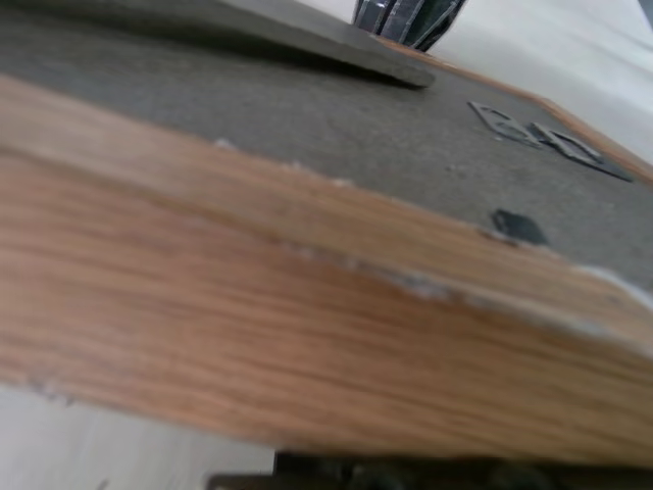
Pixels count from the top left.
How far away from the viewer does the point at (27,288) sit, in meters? 0.056 m
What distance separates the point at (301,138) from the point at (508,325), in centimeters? 4.9 cm
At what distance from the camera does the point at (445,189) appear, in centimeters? 7.8 cm
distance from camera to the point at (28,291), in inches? 2.2 in
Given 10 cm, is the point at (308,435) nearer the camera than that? yes
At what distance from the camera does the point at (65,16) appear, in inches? 3.5 in
